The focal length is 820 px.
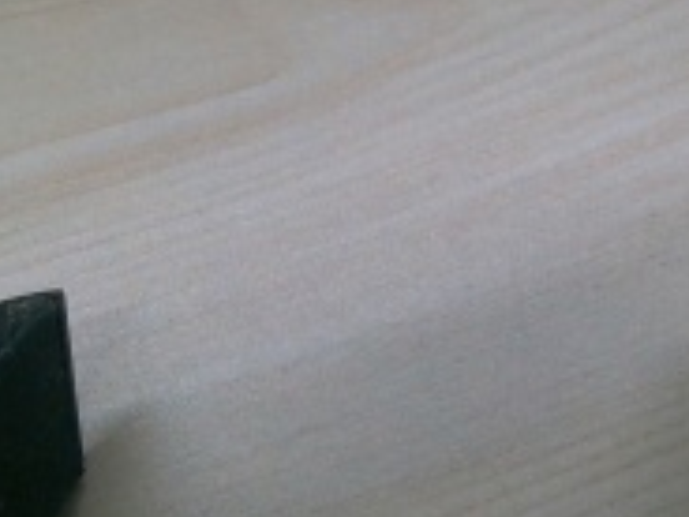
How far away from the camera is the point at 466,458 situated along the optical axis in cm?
10.1

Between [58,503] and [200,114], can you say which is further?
[200,114]

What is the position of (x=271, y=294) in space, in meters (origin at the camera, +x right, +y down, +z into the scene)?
(-0.010, 0.005, 0.114)

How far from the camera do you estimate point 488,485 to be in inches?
3.93

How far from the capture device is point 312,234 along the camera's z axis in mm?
118

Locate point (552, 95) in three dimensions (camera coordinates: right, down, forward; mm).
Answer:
(33, -26, 129)

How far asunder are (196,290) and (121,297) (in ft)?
0.034

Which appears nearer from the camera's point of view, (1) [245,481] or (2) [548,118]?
(1) [245,481]

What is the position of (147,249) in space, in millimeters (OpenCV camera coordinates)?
(-28, -1, 118)

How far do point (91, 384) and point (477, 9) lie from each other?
8.7 centimetres

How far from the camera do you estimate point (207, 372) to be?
109 mm

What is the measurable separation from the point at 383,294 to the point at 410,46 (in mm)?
46

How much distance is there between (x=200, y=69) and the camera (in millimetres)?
134

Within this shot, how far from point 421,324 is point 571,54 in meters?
0.055

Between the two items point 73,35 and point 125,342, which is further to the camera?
point 73,35

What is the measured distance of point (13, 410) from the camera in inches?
3.06

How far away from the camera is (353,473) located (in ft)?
0.331

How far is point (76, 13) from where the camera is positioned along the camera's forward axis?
141 mm

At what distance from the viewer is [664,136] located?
12.5 cm

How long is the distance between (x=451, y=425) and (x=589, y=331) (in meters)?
0.023
